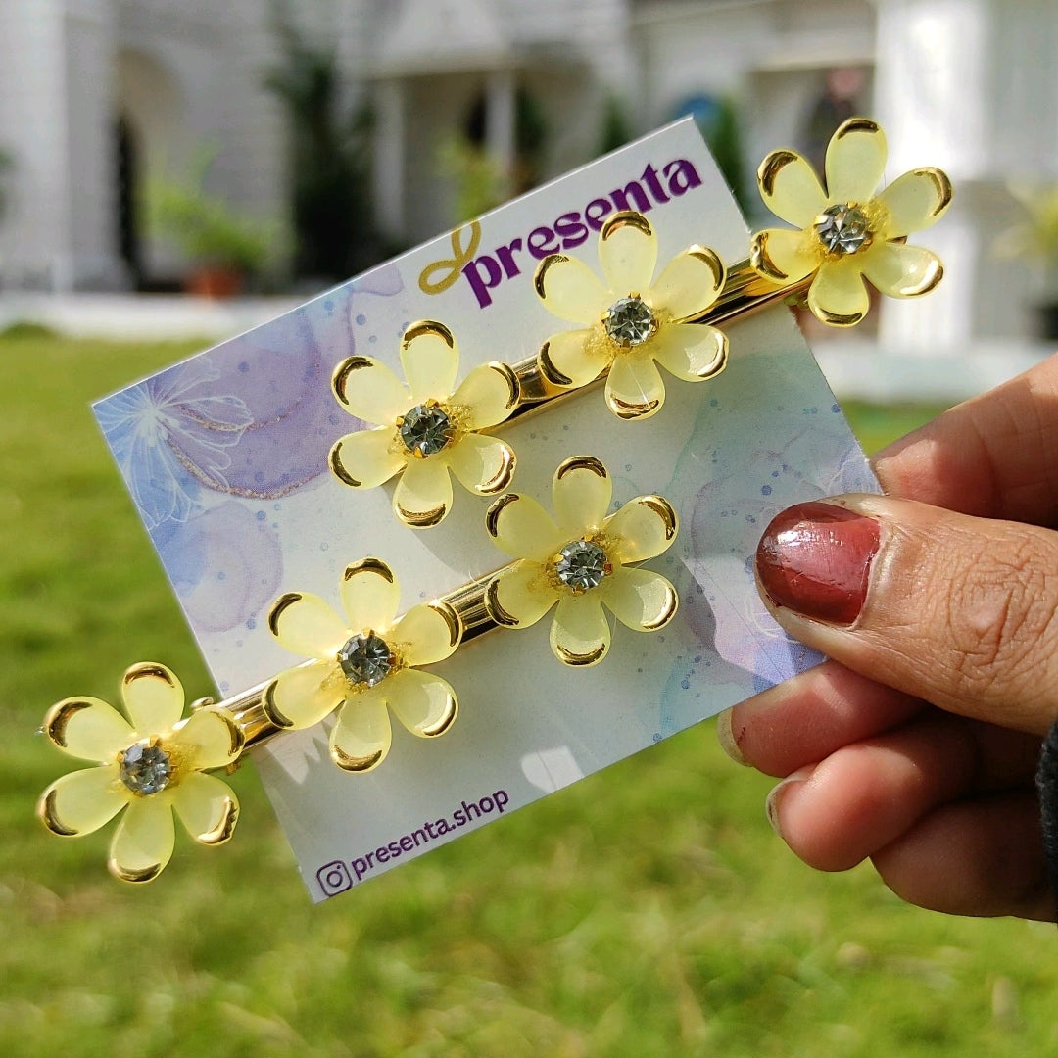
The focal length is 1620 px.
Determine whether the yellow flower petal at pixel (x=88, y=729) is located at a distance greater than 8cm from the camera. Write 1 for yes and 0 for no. 1
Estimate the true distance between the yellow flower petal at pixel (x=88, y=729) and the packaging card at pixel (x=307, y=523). 3.6cm
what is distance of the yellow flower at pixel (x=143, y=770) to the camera 19.5cm
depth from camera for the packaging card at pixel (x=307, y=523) 20.4cm
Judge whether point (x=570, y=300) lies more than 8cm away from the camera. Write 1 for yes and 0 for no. 1
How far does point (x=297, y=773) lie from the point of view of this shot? 20.5cm
